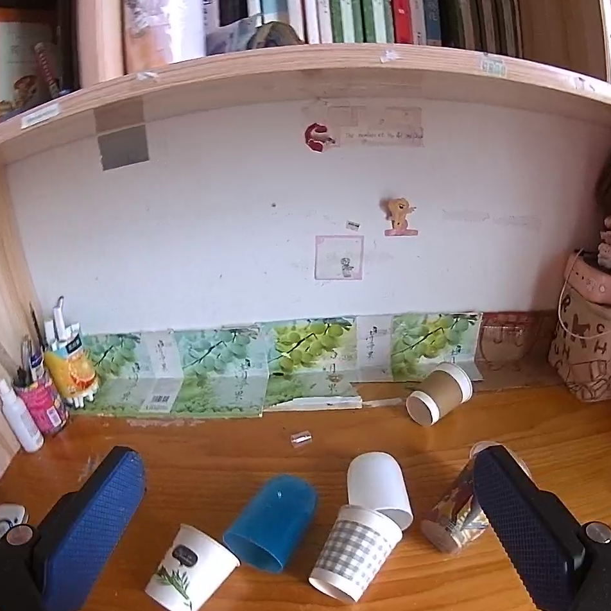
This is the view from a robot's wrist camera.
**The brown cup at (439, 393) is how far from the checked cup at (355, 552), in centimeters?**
Approximately 26.9 centimeters.

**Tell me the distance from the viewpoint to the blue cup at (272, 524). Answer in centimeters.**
Roughly 35.7 centimeters.

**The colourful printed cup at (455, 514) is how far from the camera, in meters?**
It's roughly 0.342 meters from the lens.

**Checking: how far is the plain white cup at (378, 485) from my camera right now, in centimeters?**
It's roughly 39.0 centimeters from the lens.

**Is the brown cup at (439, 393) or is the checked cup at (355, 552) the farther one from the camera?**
It's the brown cup.

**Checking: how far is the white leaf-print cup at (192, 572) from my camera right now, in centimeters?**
It's about 30.7 centimeters away.

